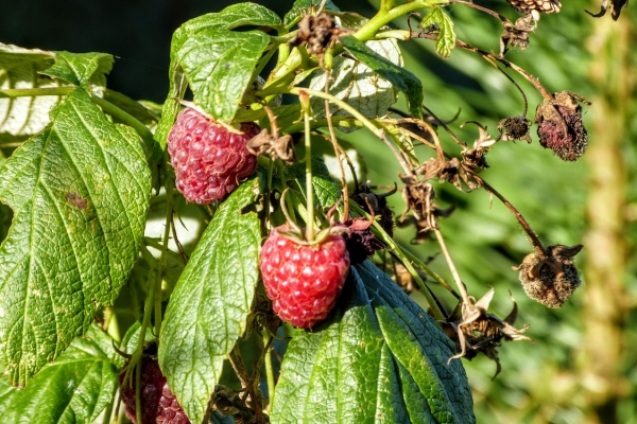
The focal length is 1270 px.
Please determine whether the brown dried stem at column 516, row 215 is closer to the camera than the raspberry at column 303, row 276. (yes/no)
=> No.
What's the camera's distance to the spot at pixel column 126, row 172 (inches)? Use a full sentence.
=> The spot at pixel column 126, row 172 sits 10.8 inches from the camera.
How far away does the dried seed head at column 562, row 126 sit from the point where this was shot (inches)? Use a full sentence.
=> The estimated depth of the dried seed head at column 562, row 126 from the camera is 11.3 inches.
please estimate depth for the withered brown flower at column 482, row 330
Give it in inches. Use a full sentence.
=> Looking through the camera, the withered brown flower at column 482, row 330 is about 11.1 inches away.
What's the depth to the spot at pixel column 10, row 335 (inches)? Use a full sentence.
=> The spot at pixel column 10, row 335 lies at roughly 10.3 inches from the camera.
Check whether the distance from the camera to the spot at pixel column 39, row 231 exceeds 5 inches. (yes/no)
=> Yes.
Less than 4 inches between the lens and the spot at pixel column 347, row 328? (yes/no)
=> No.
